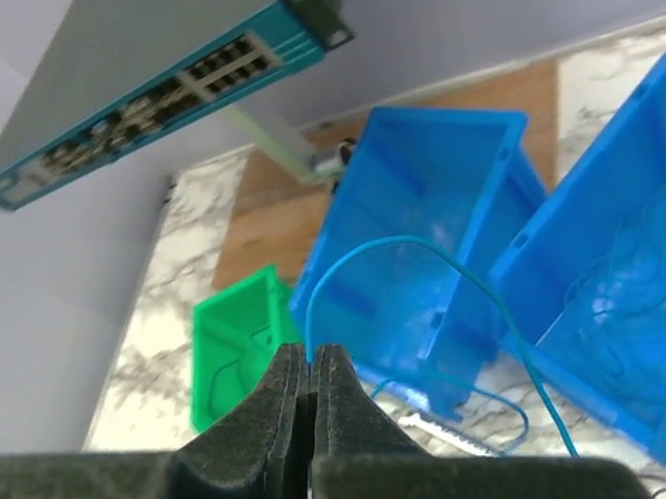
What distance is point (x=551, y=86) from the camera at, in centimeters? No need to be exact. Digits only. 58
Find the distance between point (x=580, y=151) and the camera. (in centimeters) No need to be exact. Digits only. 53
Tell me the distance from the viewpoint to point (x=353, y=353). (in centimeters) No need to be exact. Digits only. 54
Looking at this photo, what's the depth of point (x=597, y=123), in centimeters? No need to be exact. Digits only. 54
Can you estimate how far point (x=580, y=151) is from point (x=551, y=86), in centimeters? No need to be exact. Digits only. 9
what is distance of point (x=536, y=168) to the camera
(in centimeters) No need to be exact. Digits only. 54
How far do you reckon point (x=263, y=336) is from point (x=536, y=168), in centimeters? No need to be exact. Digits only. 35
Depth estimate for point (x=559, y=47), please. (in centimeters) No need to be exact. Digits only. 61
